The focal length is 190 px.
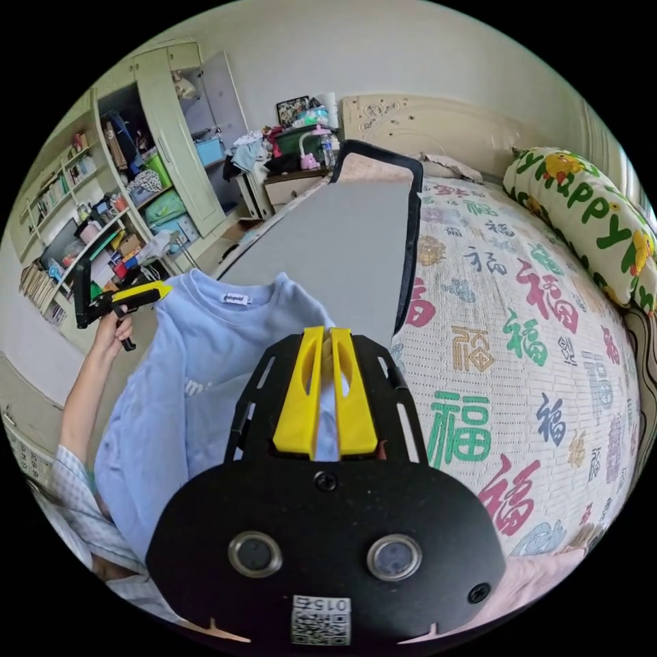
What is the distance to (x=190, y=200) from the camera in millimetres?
1535

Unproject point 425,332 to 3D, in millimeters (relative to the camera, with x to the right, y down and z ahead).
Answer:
(175, 2, 317)

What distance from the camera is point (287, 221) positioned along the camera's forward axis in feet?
2.26

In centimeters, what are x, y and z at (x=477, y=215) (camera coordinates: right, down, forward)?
(61.6, -47.4, 55.8)

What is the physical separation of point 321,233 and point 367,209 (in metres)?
0.24

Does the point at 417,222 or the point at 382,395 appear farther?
the point at 417,222

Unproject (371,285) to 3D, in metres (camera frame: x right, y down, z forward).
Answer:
(0.093, -0.098, 0.393)

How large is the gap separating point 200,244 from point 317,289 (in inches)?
92.68

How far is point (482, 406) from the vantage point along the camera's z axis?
0.22m

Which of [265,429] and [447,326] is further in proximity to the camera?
[447,326]

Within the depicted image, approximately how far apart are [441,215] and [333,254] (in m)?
0.50

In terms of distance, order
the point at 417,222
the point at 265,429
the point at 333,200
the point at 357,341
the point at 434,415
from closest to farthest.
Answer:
the point at 265,429 → the point at 357,341 → the point at 434,415 → the point at 417,222 → the point at 333,200

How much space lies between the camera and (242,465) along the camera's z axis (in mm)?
46

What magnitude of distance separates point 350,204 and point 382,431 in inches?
33.82

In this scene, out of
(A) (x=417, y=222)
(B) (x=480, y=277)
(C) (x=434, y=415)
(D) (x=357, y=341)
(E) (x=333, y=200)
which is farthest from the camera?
(E) (x=333, y=200)

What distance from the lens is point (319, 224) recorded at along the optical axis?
24.10 inches

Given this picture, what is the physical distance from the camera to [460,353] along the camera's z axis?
0.28 m

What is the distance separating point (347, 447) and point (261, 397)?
0.130ft

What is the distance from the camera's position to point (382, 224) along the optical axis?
0.55 meters

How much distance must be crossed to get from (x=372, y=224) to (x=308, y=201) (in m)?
0.45

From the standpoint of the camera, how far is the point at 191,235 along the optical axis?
1830 mm

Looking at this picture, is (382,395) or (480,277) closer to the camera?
(382,395)

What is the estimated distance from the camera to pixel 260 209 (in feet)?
5.60
